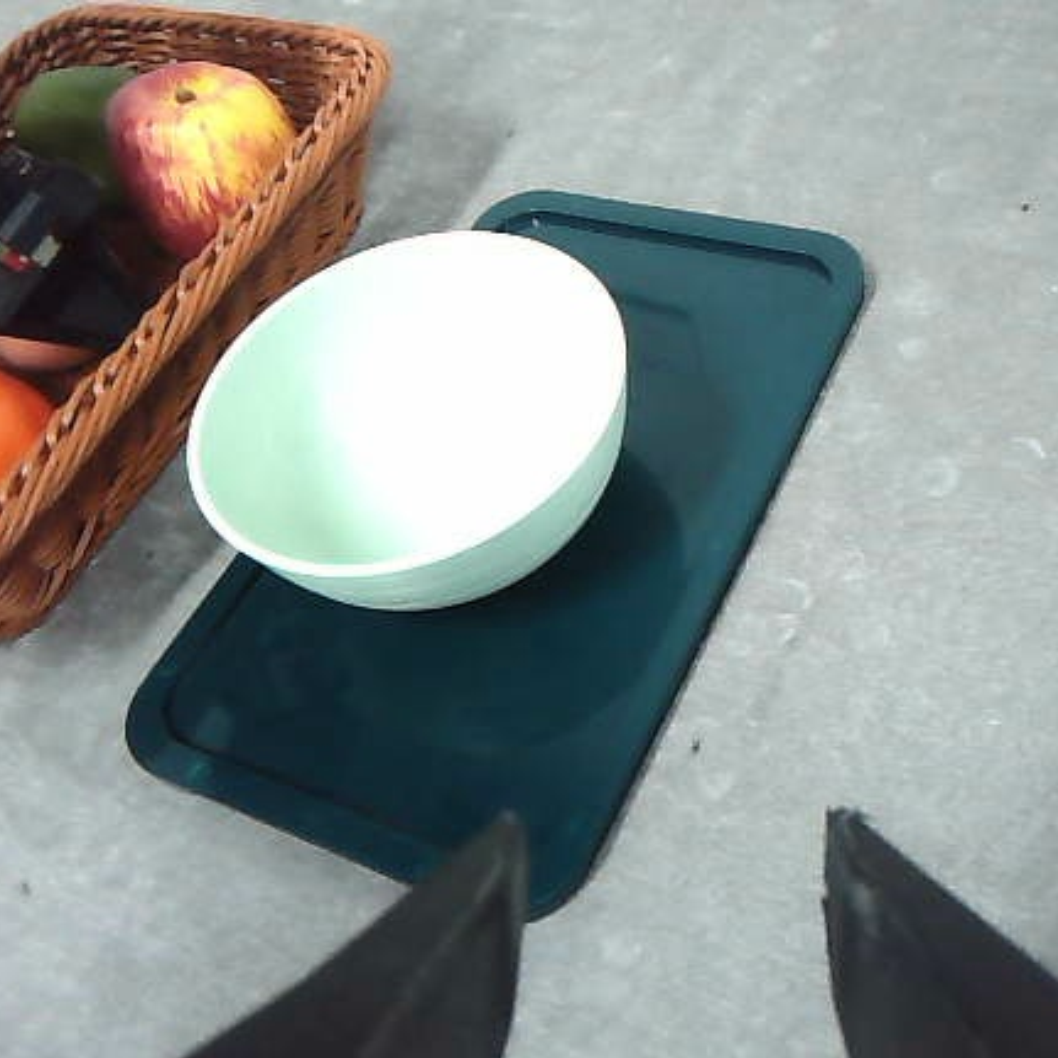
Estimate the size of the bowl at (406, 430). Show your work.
Real size ≈ 12.4 cm
Edges: (192, 420), (622, 420)
Size in the image = 622 - 192 = 430 px
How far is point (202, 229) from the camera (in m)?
0.411
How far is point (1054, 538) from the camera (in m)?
0.333
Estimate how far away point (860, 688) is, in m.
0.319
